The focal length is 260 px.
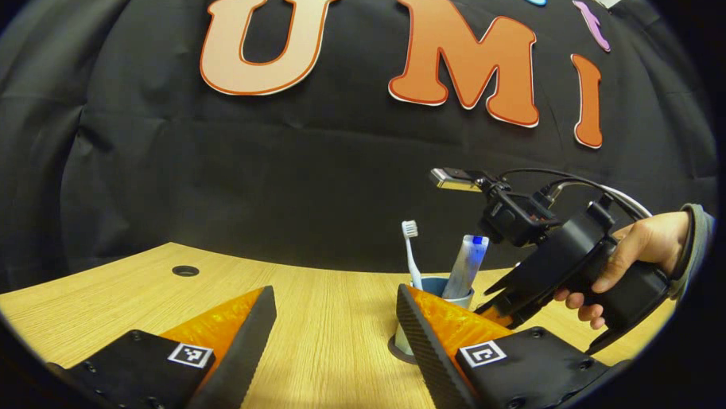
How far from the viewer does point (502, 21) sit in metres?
0.394

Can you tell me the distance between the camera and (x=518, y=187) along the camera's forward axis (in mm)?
536

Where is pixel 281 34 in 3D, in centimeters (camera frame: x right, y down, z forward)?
(-15.3, -38.0, 37.9)

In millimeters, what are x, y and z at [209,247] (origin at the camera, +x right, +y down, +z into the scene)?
(-358, 127, 518)

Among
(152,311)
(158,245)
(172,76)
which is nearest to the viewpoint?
(152,311)

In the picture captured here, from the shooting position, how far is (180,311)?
0.964 ft

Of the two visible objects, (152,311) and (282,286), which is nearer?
(152,311)

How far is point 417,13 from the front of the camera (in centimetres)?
38.4

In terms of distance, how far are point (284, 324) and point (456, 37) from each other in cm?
69.3

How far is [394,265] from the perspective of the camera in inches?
22.33

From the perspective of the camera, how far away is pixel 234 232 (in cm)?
50.9

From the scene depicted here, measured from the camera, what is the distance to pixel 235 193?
18.82 inches

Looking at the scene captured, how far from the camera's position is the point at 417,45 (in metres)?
0.406

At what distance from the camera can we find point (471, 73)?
0.431 metres

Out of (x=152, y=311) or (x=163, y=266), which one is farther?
(x=163, y=266)

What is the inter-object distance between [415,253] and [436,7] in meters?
0.634

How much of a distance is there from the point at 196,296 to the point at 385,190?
426 mm

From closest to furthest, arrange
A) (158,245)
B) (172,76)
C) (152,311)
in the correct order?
1. (152,311)
2. (172,76)
3. (158,245)

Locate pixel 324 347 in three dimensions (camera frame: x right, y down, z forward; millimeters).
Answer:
(-47, 234, 310)

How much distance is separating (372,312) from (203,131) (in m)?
0.517

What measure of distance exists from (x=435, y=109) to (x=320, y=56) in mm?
255

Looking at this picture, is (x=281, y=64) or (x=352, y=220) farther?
(x=352, y=220)

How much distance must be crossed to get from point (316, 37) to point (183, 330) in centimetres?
52.9
